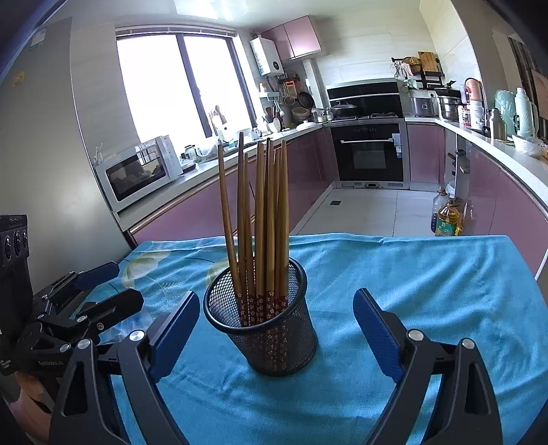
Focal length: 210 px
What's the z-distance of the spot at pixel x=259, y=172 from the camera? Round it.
It's 8in away.

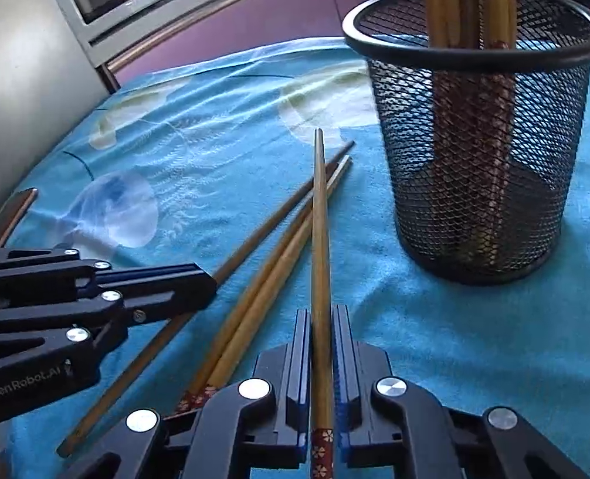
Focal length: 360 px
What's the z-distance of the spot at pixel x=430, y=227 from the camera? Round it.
It's 5in away.

